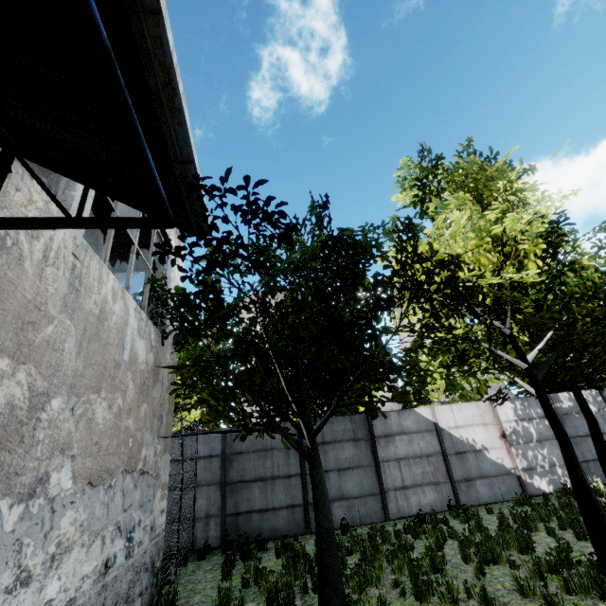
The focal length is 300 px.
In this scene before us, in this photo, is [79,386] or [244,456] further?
[244,456]

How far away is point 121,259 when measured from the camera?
9133mm

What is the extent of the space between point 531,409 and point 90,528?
16274mm

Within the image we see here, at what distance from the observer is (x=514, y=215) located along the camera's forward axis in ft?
19.7

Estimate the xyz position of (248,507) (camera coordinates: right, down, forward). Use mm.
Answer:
(-1913, 7171, 10648)

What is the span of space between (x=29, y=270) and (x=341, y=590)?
6.36 m

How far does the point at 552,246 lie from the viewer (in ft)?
20.3

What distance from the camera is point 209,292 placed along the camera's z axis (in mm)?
3748

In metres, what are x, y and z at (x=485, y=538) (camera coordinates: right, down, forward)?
(4.37, 5.65, 7.27)

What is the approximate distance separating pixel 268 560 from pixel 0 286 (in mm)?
9525

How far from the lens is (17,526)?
2.68m

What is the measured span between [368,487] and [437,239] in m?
9.88

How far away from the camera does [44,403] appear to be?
3.08 metres

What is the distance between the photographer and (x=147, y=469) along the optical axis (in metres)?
5.77

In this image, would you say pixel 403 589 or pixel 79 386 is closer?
pixel 79 386

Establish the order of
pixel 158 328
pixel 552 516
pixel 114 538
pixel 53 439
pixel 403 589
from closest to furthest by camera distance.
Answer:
1. pixel 53 439
2. pixel 114 538
3. pixel 403 589
4. pixel 158 328
5. pixel 552 516

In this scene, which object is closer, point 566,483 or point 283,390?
point 283,390

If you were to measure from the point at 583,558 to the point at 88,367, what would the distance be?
9.96 meters

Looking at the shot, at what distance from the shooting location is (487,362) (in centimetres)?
731

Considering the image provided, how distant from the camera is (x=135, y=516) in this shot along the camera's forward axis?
517 cm

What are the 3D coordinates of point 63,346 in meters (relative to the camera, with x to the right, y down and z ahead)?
(-2.71, 0.49, 3.44)

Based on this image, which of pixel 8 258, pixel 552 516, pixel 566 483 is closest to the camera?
pixel 8 258

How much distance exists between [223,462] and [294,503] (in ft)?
9.56
